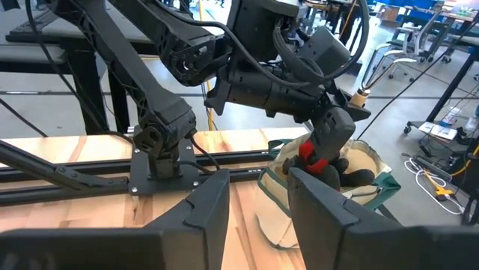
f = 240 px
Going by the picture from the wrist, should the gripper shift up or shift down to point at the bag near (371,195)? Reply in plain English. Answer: The gripper should go down.
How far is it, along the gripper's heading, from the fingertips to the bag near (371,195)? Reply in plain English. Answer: Still 19.9 cm.
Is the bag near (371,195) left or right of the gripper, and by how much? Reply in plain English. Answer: 18.1 cm right to line up with the bag near (371,195).
